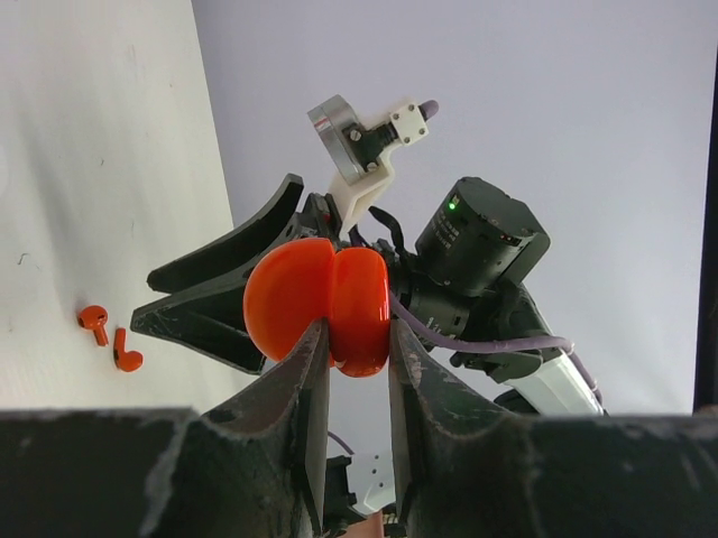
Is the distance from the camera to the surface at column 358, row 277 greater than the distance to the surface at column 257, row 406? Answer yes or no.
yes
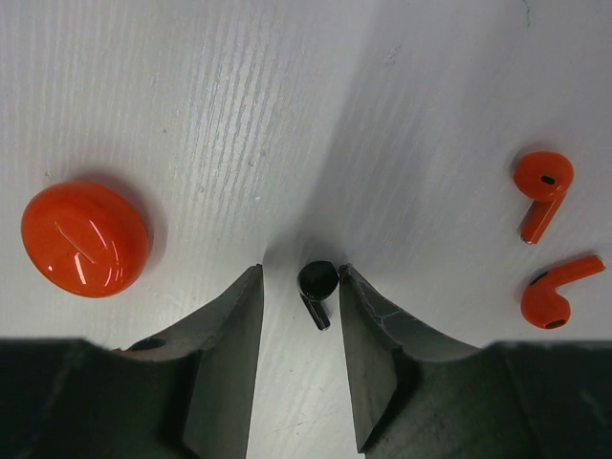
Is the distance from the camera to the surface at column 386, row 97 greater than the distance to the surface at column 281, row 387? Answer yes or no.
no
